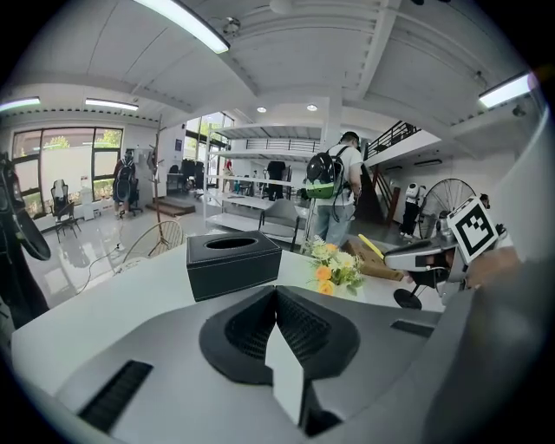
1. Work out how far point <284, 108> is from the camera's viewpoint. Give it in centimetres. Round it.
550 cm
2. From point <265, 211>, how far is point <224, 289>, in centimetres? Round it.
153 cm
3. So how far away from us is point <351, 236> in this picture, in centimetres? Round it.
244 cm
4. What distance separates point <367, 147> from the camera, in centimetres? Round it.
584 cm
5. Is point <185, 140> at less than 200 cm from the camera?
no
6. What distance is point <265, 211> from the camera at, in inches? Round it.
69 in
